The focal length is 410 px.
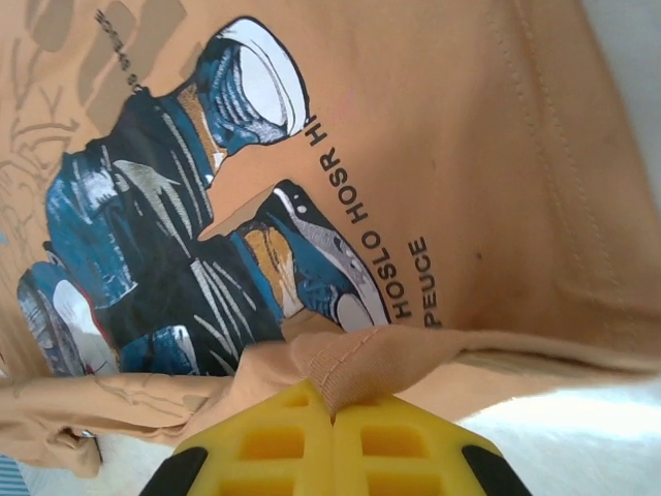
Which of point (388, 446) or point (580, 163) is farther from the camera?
point (580, 163)

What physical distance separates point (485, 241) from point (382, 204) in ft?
0.115

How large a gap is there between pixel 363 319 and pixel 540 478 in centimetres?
8.4

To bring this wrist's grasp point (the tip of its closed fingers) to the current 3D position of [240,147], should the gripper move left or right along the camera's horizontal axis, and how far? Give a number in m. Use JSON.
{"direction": "left", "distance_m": 0.036}

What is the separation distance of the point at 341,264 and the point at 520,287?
0.060 metres

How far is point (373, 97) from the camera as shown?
0.130 meters

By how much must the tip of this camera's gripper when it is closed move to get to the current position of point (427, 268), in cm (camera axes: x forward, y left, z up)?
(4.3, -3.2, 2.9)

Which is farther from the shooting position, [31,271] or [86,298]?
[31,271]

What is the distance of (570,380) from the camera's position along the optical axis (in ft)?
0.370

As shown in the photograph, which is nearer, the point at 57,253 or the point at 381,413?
the point at 381,413

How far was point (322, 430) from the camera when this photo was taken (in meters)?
0.068

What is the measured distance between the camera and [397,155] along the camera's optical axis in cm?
13.1

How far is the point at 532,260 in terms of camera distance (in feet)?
0.403

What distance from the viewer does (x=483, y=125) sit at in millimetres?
118

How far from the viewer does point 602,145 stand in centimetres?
10.4

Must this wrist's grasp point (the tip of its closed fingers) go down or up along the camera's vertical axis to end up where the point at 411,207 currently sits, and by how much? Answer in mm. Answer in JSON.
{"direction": "up", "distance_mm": 49}

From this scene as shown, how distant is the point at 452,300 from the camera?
13.5cm

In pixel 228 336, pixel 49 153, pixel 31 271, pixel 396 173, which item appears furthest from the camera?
pixel 31 271

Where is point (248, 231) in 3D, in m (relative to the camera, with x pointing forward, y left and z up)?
(0.170, 0.032, 0.007)

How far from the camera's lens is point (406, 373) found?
3.69 inches

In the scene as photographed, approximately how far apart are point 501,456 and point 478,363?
5.6cm

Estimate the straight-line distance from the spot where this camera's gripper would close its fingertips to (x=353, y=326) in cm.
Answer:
6.1

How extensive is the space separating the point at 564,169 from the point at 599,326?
4.6 cm

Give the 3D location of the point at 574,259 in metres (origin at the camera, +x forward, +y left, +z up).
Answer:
(0.116, -0.072, -0.003)

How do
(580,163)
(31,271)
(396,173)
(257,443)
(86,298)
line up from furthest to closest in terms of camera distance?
(31,271) → (86,298) → (396,173) → (580,163) → (257,443)

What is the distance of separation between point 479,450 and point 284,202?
0.372 feet

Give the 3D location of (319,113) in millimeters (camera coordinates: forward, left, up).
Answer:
(140, 2, 47)
